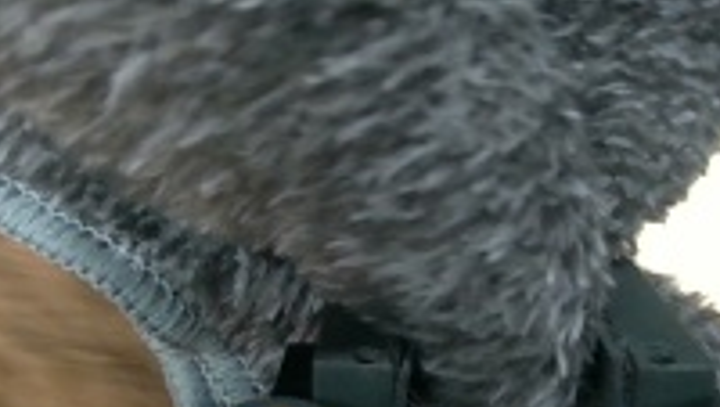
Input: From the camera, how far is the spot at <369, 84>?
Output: 7.1 centimeters
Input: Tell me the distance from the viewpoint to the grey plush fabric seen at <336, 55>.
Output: 7.0 centimeters
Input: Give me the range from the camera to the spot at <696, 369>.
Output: 7.3 centimeters
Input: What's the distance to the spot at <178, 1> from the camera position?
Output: 6.6 centimeters
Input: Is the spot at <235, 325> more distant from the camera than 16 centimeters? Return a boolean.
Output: False
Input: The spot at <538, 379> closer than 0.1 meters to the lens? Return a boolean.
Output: True
